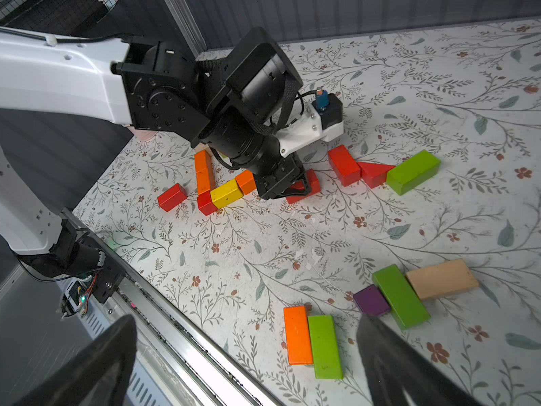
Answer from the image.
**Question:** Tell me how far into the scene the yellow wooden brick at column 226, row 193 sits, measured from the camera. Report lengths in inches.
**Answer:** Along the camera's viewing axis, the yellow wooden brick at column 226, row 193 is 17.2 in out.

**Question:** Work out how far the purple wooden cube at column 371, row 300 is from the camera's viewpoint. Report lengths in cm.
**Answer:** Relative to the camera, the purple wooden cube at column 371, row 300 sits at a depth of 28.8 cm.

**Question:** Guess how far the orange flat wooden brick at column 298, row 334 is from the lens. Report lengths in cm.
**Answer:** The camera sees the orange flat wooden brick at column 298, row 334 at a depth of 29.2 cm.

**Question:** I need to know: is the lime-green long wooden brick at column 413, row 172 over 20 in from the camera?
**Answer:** no

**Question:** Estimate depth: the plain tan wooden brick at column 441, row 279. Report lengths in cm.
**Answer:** The plain tan wooden brick at column 441, row 279 is at a depth of 27.8 cm.

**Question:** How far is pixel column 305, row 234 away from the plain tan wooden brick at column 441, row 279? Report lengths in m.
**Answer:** Straight-line distance, pixel column 305, row 234 to the plain tan wooden brick at column 441, row 279: 0.173 m.

